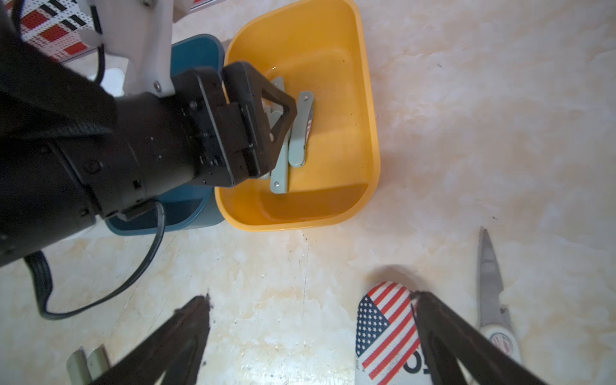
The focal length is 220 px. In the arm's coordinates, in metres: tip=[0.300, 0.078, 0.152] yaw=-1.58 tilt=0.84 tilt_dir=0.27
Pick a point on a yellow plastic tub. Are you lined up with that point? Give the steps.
Yellow plastic tub: at (304, 44)
Spot straight below the gripper: (350, 288)
Offset right in the picture ~ -0.040 m
Offset up in the picture ~ 0.287 m
Picture right, in the arm's axes = (cos(yaw), sin(yaw)) = (cos(-1.58), sin(-1.58)) = (-0.009, -1.000)
Picture up, in the arm's axes = (-sin(yaw), cos(yaw)) = (1.000, -0.009)
Move = offset right * picture right + offset up * picture up = -0.040 * (-0.009, -1.000) + 0.287 * (1.000, -0.009) = (0.287, 0.037) m
Target = tip + move = (0.300, 0.078) + (0.287, 0.037) = (0.587, 0.115) m
Distance to move = sqrt(0.287**2 + 0.037**2) = 0.289 m
Lined up (within 0.02 m)? 0.289 >= 0.02, so no
